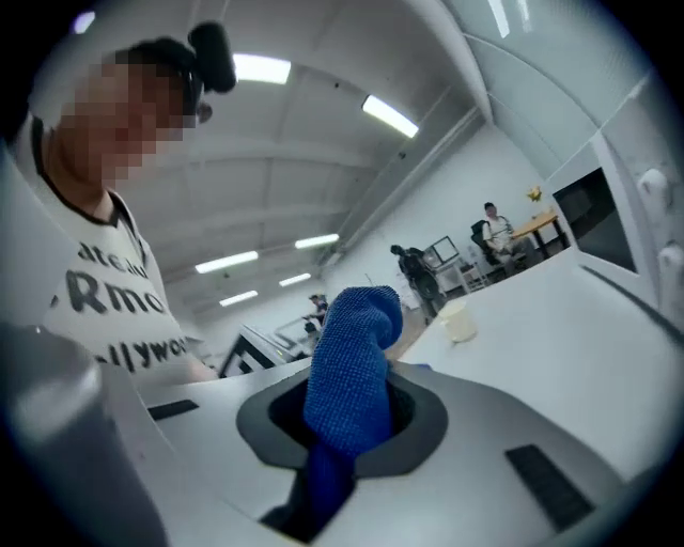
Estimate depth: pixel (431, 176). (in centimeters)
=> 308
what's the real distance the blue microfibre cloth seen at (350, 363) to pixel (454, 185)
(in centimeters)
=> 397
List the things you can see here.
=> Blue fabric, a white table surface, a small pale yellowish object, several people, a wooden table, a chair and ceiling lights.
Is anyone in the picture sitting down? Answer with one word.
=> Yes
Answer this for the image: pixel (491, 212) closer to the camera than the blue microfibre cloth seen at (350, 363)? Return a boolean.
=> false
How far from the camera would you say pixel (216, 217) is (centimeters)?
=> 276
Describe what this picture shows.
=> A fisheye view from a gripper shows blue textured fabric in front of a dark opening, with a person in a printed white shirt close by on the left and other people further back in a bright room.
